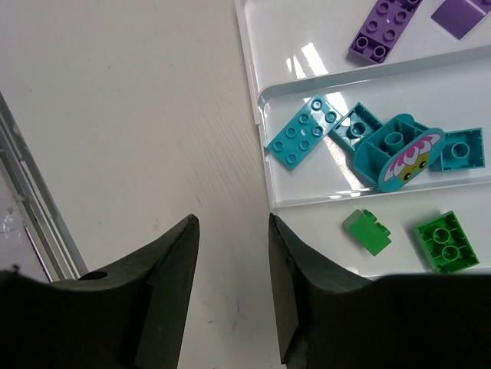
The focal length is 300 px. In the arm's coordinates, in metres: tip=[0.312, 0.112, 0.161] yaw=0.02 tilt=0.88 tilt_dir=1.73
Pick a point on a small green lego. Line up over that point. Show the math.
Small green lego: at (442, 238)
Going straight down, the gripper lands at: (264, 202)
Error right in the picture ≈ 0.154 m
Error up in the picture ≈ -0.026 m
Picture right, in the arm's axes = (cos(yaw), sin(yaw)) = (cos(0.02), sin(0.02)) = (1.000, 0.020)
Picture up, in the arm's axes = (-sin(yaw), cos(yaw)) = (-0.020, 1.000)
Move = error right × picture right + error up × picture up = 0.154 × (1.000, 0.020) + (-0.026) × (-0.020, 1.000) = (0.155, -0.023) m
New position = tip + move = (0.312, 0.112) + (0.155, -0.023) = (0.467, 0.089) m
Length of the move = √(0.155² + (-0.023)²) = 0.157 m
Lined up to begin with (within 0.02 m)? 0.157 ≥ 0.02, so no
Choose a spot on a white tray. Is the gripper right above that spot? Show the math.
White tray: at (295, 41)
Going straight down, the gripper lands at: (264, 202)
Error right in the picture ≈ 0.029 m
Error up in the picture ≈ 0.151 m
Picture right, in the arm's axes = (cos(yaw), sin(yaw)) = (cos(0.02), sin(0.02)) = (1.000, 0.020)
Picture up, in the arm's axes = (-sin(yaw), cos(yaw)) = (-0.020, 1.000)
Move = error right × picture right + error up × picture up = 0.029 × (1.000, 0.020) + 0.151 × (-0.020, 1.000) = (0.026, 0.152) m
New position = tip + move = (0.312, 0.112) + (0.026, 0.152) = (0.338, 0.264) m
Length of the move = √(0.026² + 0.152²) = 0.154 m
Lined up (within 0.02 m)? 0.154 ≥ 0.02, so no
